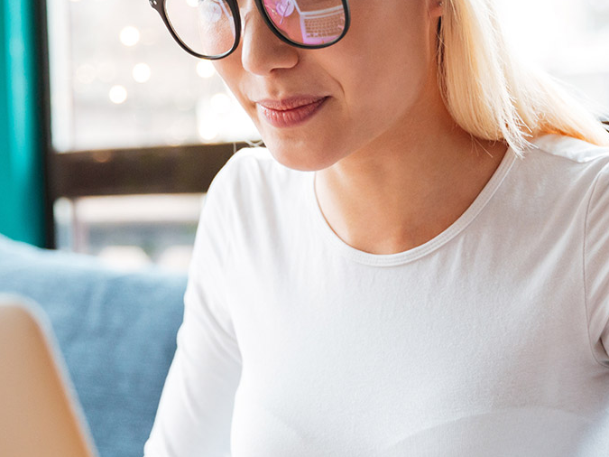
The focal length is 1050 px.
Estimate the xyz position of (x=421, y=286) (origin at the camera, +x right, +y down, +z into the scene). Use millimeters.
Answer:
(110, 55, 995)

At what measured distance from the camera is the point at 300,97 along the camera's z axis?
961 millimetres

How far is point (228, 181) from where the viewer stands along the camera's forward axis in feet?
3.97

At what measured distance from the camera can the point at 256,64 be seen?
95 cm

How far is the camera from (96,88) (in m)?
2.73

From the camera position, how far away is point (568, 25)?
209 centimetres

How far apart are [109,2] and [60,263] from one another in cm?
92

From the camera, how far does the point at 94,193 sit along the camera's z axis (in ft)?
8.80

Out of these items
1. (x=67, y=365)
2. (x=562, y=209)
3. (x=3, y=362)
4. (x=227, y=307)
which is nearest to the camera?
(x=3, y=362)

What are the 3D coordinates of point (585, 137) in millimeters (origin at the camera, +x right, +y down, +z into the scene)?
(277, -90, 1058)

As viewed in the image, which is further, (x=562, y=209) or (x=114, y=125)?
(x=114, y=125)

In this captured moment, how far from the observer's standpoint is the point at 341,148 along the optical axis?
964 mm

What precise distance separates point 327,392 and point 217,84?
5.19 feet

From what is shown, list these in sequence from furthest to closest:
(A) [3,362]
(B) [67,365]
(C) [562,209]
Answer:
1. (B) [67,365]
2. (C) [562,209]
3. (A) [3,362]

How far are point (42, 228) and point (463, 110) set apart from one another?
6.43 feet

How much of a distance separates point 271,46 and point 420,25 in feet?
0.52

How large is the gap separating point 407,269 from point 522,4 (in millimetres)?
1264

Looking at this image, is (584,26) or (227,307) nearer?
(227,307)

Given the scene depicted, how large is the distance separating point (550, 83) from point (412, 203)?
7.5 inches

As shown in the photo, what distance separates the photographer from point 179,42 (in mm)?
1046

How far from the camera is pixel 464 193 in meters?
1.02

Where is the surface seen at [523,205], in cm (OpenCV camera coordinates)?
(20, -2, 98)
